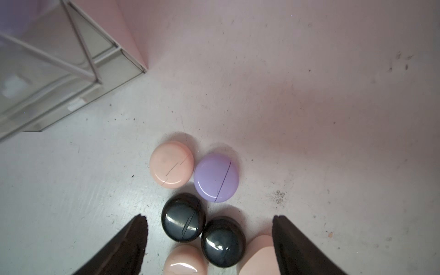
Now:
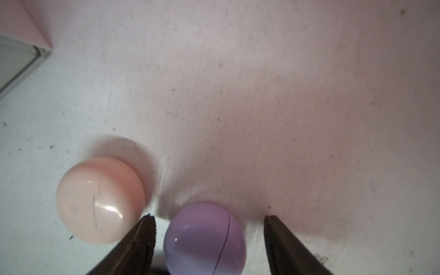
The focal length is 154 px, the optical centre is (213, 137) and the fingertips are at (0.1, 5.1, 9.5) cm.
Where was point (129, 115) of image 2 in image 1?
[181, 105]
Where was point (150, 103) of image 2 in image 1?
[193, 100]
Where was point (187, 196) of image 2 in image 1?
[207, 152]
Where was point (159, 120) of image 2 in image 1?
[197, 109]
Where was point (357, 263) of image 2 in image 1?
[300, 197]
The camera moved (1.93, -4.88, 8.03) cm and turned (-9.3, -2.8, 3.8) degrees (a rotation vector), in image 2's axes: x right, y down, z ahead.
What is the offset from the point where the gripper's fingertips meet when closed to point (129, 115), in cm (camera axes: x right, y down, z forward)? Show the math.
Match in image 1: (181, 105)
Lens distortion: small
Without the rotation = (181, 105) rotated by (9.3, 2.8, -3.8) degrees = (184, 80)
Disparity in x = 184 − 129 = 55 px
Pixels from centre = 184 − 213 = -29 px
Depth = (focal length × move right − pixels from centre × move ahead) / disparity = (154 × 1.93 − (-29) × 8.03) / 55 = (297.22 − (-232.87)) / 55 = 530.09 / 55 = 9.6 cm
Right of the camera = (x − centre x) × depth / focal length = (129 − 213) × 9.6 / 154 = -5.2 cm
Down from the camera = (y − centre y) × depth / focal length = (115 − 137) × 9.6 / 154 = -1.4 cm
Offset = (right, down, depth) − fingertips = (-5.2, -1.4, 9.6) − (0.1, 5.1, 9.5) = (-5.3, -6.5, 0.1) cm
Between the fingers? no
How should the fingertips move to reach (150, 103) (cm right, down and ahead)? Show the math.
Match in image 1: (193, 100)
Lens distortion: small
Without the rotation = (193, 100) rotated by (9.3, 2.8, -3.8) degrees = (196, 74)
Disparity in x = 196 − 150 = 46 px
Pixels from centre = 196 − 213 = -17 px
Depth = (focal length × move right − pixels from centre × move ahead) / disparity = (154 × 1.93 − (-17) × 8.03) / 46 = (297.22 − (-136.51)) / 46 = 433.73 / 46 = 9.4 cm
Right of the camera ≈ -3.8 cm
Down from the camera ≈ -1.9 cm
Offset = (right, down, depth) − fingertips = (-3.8, -1.9, 9.4) − (0.1, 5.1, 9.5) = (-3.9, -7.0, -0.1) cm
Between the fingers? no
